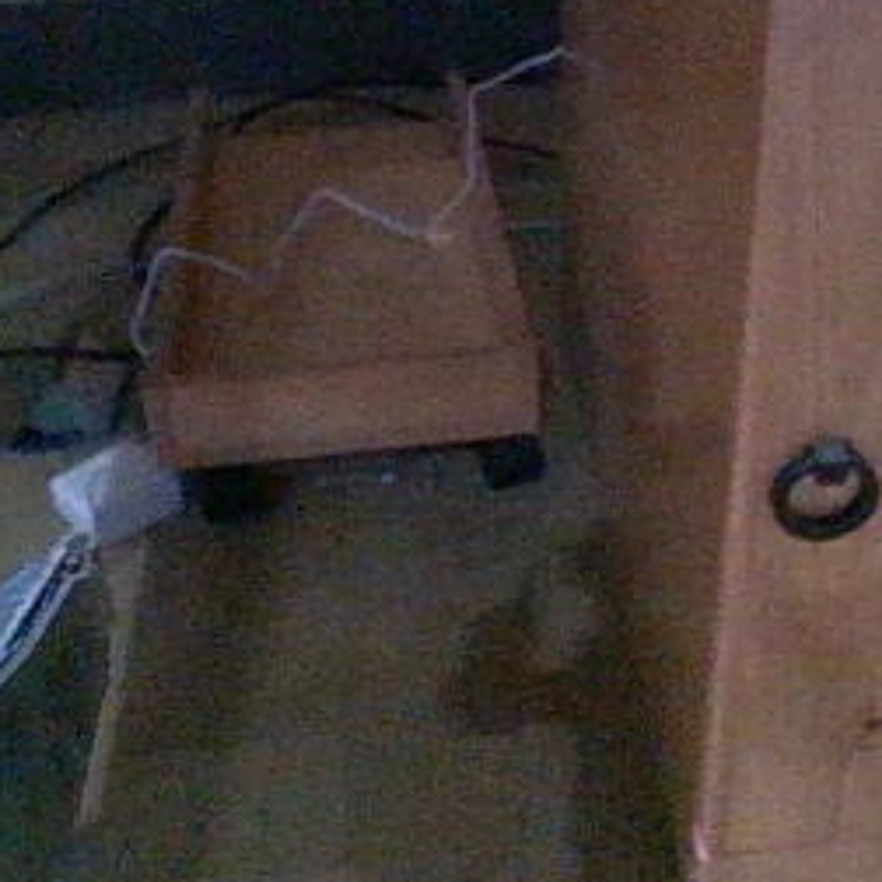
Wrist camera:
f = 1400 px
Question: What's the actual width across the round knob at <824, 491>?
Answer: That'd be about 4.0 cm.

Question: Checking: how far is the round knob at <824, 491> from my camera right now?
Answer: The camera is 50.9 cm from the round knob at <824, 491>.

